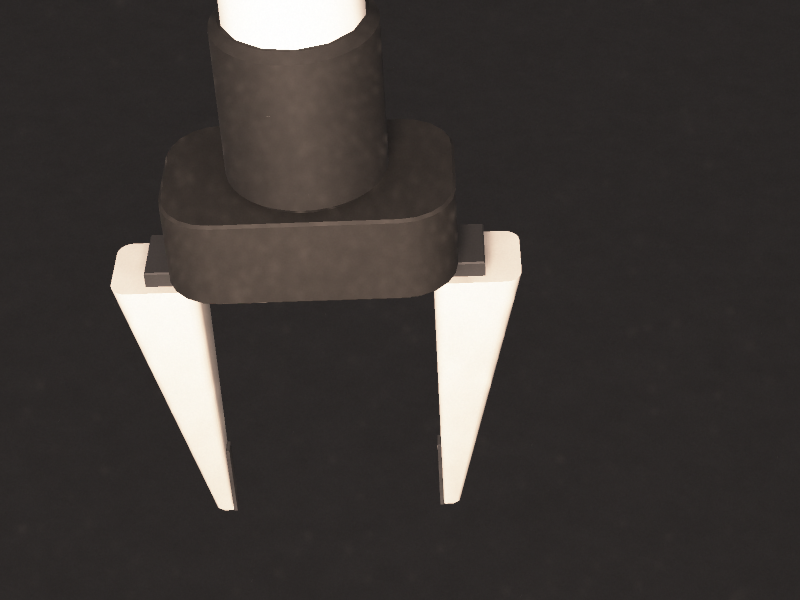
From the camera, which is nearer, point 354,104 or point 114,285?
point 354,104

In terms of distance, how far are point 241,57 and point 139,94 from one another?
3.18 metres

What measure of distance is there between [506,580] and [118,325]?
860 mm

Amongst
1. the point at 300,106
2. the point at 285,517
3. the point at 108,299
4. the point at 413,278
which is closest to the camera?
the point at 300,106

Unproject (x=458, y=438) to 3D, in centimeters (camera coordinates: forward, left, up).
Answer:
(67.8, -2.1, -5.0)

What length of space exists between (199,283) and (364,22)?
0.338 feet

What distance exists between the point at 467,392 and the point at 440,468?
0.145 feet

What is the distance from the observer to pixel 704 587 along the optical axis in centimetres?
232.0

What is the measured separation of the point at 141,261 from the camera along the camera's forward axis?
2.104 feet

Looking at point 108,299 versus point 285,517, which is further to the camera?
point 108,299

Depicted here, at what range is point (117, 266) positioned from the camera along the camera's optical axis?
2.099 ft

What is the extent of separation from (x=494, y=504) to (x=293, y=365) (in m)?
0.46

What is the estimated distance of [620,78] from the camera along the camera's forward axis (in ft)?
12.27

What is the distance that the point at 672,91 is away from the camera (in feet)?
12.07

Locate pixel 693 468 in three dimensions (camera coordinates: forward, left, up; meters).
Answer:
(2.546, -0.401, -0.230)

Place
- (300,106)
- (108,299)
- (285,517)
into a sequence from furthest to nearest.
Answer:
(108,299)
(285,517)
(300,106)

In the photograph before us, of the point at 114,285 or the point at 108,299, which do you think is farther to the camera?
the point at 108,299

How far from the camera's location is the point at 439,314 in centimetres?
63.6

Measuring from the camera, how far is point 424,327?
288.4 cm

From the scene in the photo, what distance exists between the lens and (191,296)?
2.005 ft

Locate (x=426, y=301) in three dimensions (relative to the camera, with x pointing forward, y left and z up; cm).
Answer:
(295.5, -4.2, -0.2)

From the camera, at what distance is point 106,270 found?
10.020 ft

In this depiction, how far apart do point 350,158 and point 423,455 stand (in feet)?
6.60
